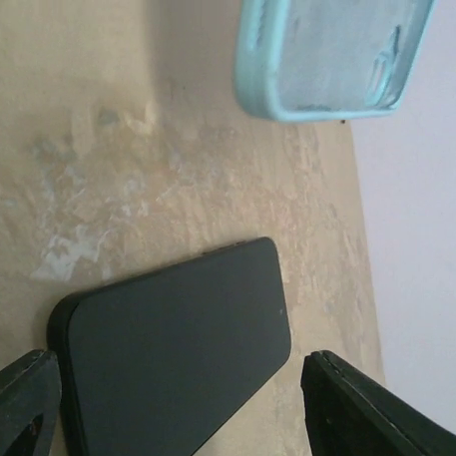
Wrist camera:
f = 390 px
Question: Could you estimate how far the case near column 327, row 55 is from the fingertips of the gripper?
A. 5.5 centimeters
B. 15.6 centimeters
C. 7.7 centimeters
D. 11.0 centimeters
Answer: D. 11.0 centimeters

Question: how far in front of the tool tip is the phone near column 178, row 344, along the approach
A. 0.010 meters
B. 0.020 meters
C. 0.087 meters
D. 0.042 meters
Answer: D. 0.042 meters

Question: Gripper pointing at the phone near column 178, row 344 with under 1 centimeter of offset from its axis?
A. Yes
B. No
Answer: B. No

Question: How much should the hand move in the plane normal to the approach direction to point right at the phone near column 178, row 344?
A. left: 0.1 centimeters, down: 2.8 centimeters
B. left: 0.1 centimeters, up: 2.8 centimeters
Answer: A. left: 0.1 centimeters, down: 2.8 centimeters

